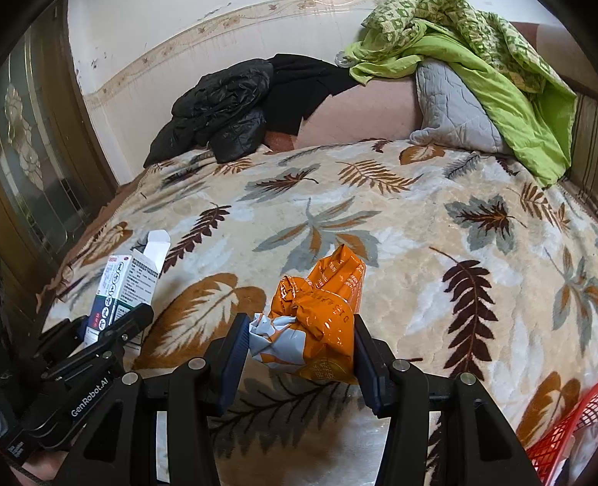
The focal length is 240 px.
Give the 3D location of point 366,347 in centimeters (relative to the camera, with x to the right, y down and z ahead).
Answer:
(2.7, 4.1, 8.4)

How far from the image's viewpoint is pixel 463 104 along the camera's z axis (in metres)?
0.413

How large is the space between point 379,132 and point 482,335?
24.26 inches

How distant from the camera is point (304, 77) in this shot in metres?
0.595

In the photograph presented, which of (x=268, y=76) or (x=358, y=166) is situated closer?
(x=358, y=166)

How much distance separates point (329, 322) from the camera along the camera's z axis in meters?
0.094

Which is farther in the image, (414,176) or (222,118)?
(222,118)

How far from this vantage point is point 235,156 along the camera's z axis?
0.593 meters

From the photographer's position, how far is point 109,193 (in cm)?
89.9

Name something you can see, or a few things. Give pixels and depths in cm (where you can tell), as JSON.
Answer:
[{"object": "red mesh basket", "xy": [560, 434]}, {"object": "glass-panelled door", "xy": [28, 157]}, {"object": "carton", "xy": [124, 289], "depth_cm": 14.2}, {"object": "crumpled orange snack wrapper", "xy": [320, 310], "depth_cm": 9.9}]

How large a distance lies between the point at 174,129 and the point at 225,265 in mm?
640

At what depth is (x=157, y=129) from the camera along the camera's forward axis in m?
0.872

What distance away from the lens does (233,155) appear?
1.943 feet

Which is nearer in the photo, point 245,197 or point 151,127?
point 245,197

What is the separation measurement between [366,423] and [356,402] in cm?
1.8

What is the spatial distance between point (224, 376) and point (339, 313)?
55 millimetres

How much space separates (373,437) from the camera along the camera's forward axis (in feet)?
0.379

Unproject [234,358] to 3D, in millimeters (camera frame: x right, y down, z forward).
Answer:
(-26, 46, 83)
